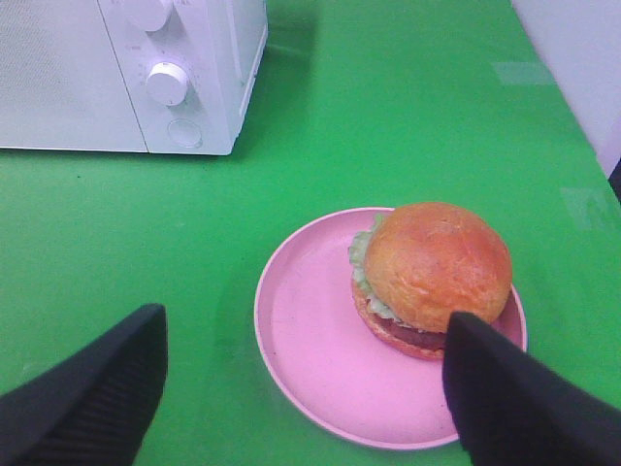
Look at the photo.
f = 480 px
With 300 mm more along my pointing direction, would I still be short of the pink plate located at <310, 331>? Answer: no
